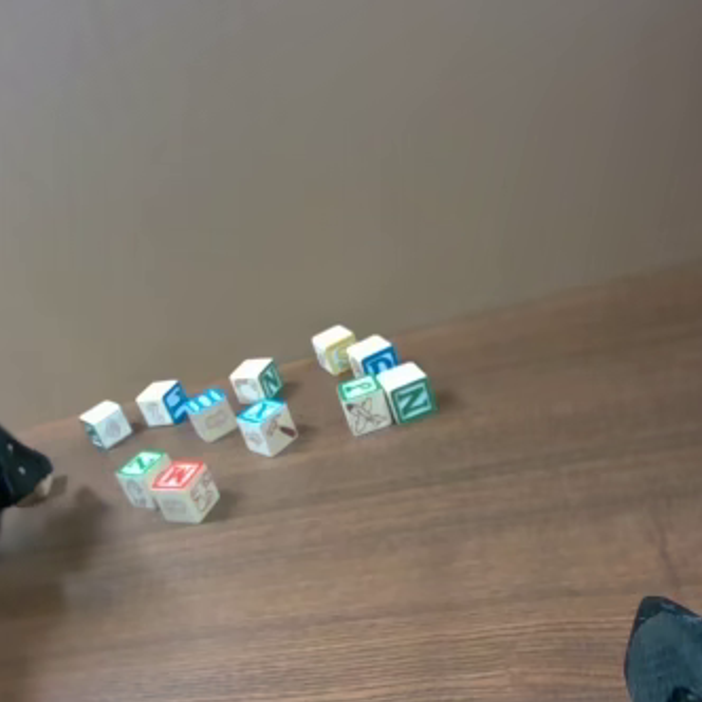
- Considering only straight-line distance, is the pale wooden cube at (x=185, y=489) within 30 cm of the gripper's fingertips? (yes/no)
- No
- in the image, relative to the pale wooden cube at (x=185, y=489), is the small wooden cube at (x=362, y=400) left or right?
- Right
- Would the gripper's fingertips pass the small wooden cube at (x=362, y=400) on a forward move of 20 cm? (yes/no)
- No
